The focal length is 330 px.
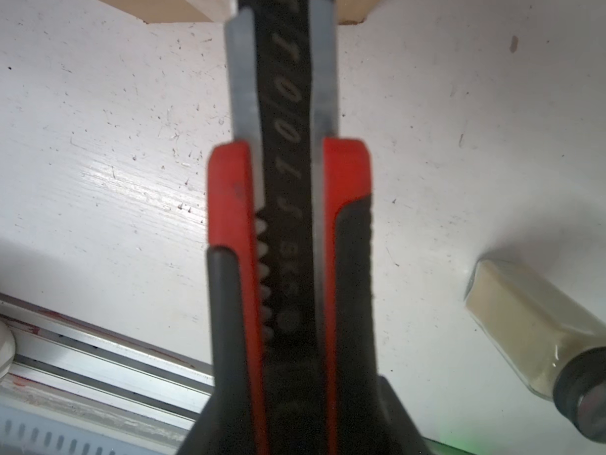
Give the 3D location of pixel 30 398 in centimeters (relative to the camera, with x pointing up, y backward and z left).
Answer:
(-13.1, -28.6, 22.5)

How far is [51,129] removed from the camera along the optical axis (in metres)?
0.22

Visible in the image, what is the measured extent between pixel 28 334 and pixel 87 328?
0.05 meters

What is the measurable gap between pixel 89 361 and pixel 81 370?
0.01 meters

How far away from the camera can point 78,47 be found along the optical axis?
19.9cm

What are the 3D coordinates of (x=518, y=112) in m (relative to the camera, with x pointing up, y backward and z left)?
(0.072, -0.217, -0.144)

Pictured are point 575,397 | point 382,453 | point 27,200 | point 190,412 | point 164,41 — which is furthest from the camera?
point 190,412

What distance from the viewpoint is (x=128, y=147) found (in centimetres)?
22.1

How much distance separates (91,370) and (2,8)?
0.25 meters

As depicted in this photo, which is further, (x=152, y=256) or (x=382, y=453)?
(x=152, y=256)

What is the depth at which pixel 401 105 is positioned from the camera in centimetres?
21.4

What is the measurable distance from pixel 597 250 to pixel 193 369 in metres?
0.33

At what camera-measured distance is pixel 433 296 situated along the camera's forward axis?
0.26m

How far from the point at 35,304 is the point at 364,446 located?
0.958 ft

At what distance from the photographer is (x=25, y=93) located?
208 millimetres

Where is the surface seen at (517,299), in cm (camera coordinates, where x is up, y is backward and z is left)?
(-4.1, -20.8, -13.2)

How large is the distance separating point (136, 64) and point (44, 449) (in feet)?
1.04

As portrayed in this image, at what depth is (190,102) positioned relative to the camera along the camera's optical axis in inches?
8.33

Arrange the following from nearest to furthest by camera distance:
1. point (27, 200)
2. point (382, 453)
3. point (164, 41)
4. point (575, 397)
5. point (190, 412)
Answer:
point (382, 453), point (575, 397), point (164, 41), point (27, 200), point (190, 412)

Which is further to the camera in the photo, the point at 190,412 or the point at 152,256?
the point at 190,412

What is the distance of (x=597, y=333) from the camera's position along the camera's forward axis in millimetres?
176

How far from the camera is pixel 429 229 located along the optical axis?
244 mm

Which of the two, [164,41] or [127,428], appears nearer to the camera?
[164,41]
